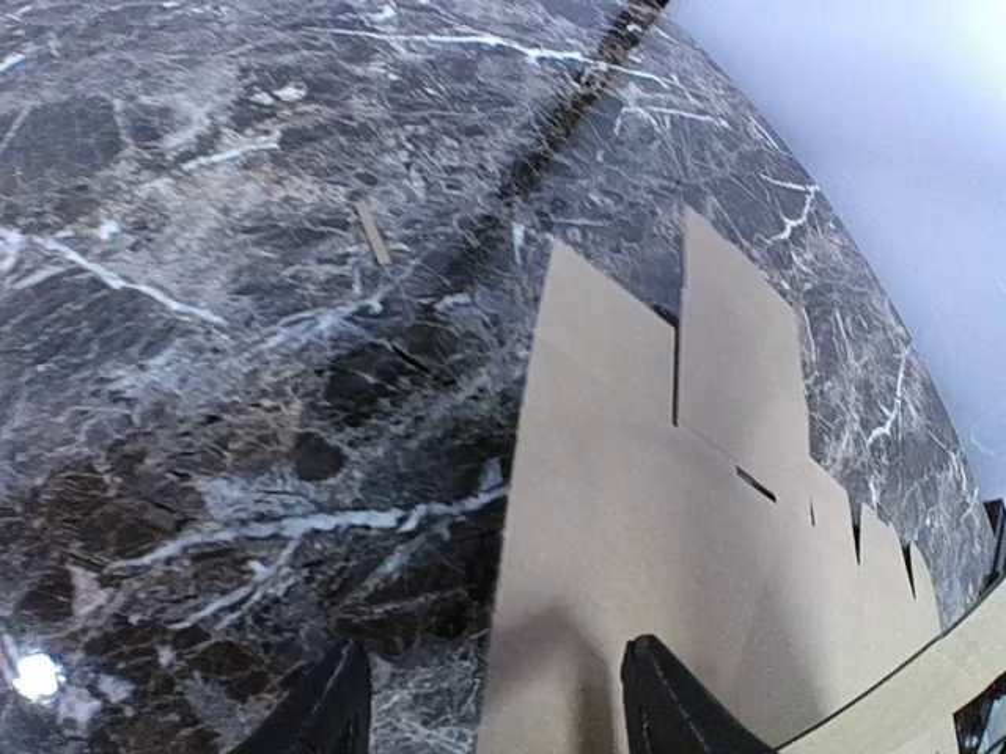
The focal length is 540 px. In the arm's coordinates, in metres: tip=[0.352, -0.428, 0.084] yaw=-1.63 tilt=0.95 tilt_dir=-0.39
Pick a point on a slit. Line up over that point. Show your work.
Slit: pixel (742, 472)
Spot straight below the gripper: (408, 649)
Offset right in the picture: about 0.143 m
Offset up in the picture: about 0.066 m
Picture right, in the arm's axes = (cos(yaw), sin(yaw)) = (cos(-1.63), sin(-1.63)) = (-0.059, -0.998)
Picture up, in the arm's axes = (-sin(yaw), cos(yaw)) = (0.998, -0.059)
Move = offset right * picture right + offset up * picture up = 0.143 * (-0.059, -0.998) + 0.066 * (0.998, -0.059) = (0.057, -0.147) m
Goal = tip + move = (0.352, -0.428) + (0.057, -0.147) = (0.409, -0.575) m
Length of the move = sqrt(0.057^2 + (-0.147)^2) = 0.158 m
Lined up already (within 0.02 m)? 0.158 >= 0.02, so no
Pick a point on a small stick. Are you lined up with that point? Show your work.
Small stick: pixel (371, 231)
Spot straight below the gripper: (408, 649)
Offset right in the picture: about -0.024 m
Offset up in the picture: about 0.149 m
Picture right, in the arm's axes = (cos(yaw), sin(yaw)) = (cos(-1.63), sin(-1.63)) = (-0.059, -0.998)
Picture up, in the arm's axes = (-sin(yaw), cos(yaw)) = (0.998, -0.059)
Move = offset right * picture right + offset up * picture up = -0.024 * (-0.059, -0.998) + 0.149 * (0.998, -0.059) = (0.150, 0.015) m
Goal = tip + move = (0.352, -0.428) + (0.150, 0.015) = (0.502, -0.413) m
Length of the move = sqrt(0.150^2 + 0.015^2) = 0.151 m
Lined up (within 0.02 m)? 0.151 >= 0.02, so no
